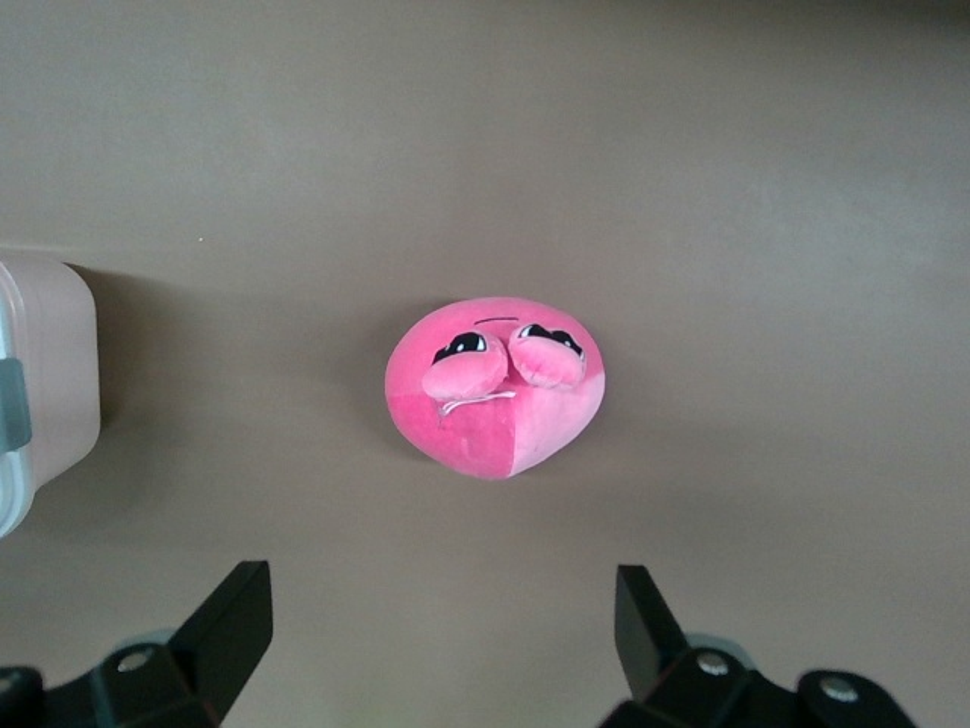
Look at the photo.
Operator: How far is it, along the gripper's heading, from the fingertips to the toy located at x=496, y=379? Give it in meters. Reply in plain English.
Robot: Along the tool axis, the toy located at x=496, y=379 sits beyond the tool tip by 0.229 m.
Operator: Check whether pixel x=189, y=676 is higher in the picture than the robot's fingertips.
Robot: No.
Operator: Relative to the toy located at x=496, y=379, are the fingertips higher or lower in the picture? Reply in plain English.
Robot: The fingertips are lower in the picture.
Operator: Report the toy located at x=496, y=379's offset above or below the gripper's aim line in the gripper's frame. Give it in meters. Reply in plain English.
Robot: The up/down offset of the toy located at x=496, y=379 from the tool axis, in the tool frame, is 0.025 m up.
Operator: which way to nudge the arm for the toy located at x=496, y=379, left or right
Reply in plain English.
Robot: In this image, the toy located at x=496, y=379 sits on the gripper's right.
